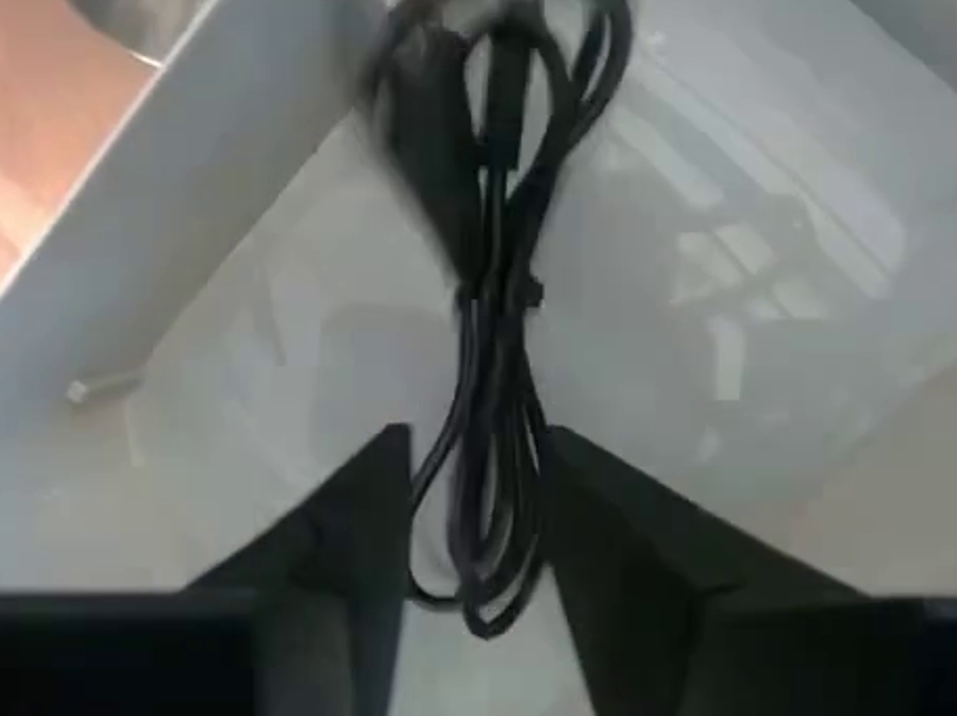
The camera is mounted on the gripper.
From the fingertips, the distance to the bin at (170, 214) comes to 0.07 m.
